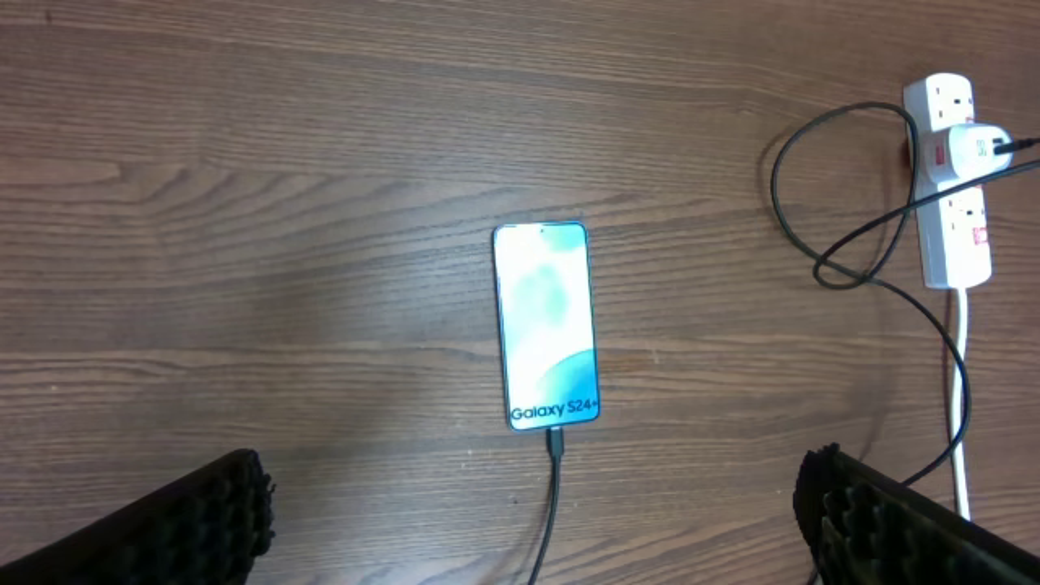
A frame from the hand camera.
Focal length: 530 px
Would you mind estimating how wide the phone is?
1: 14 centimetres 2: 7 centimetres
2
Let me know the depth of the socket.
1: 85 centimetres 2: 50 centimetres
2
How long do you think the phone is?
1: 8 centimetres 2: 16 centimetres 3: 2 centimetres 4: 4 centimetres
2
